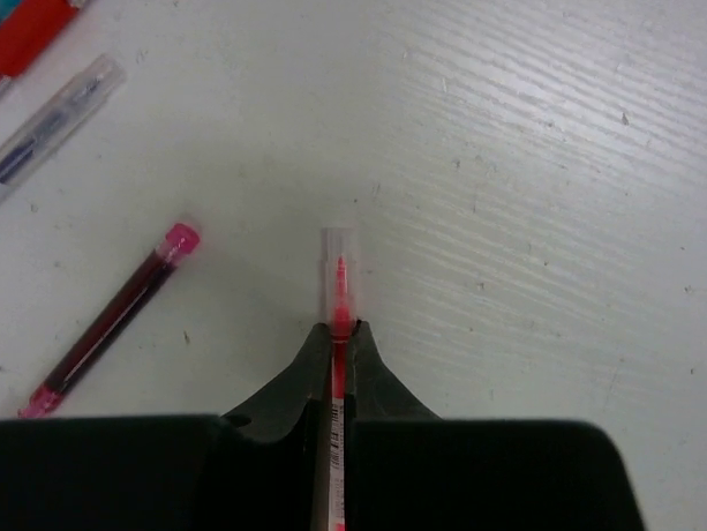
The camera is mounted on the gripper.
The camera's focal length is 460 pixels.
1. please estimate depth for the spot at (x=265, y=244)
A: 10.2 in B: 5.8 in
B: 5.8 in
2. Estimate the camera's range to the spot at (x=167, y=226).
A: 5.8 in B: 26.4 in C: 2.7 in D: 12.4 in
A: 5.8 in
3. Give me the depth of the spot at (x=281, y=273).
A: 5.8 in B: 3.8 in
A: 5.8 in
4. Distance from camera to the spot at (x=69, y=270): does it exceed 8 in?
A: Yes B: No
B: No
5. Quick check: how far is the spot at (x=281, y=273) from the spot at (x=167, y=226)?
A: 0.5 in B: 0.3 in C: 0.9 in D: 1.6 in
D: 1.6 in
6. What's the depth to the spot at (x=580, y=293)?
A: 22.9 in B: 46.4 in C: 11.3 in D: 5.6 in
D: 5.6 in
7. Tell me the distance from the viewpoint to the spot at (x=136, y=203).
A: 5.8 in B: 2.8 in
A: 5.8 in
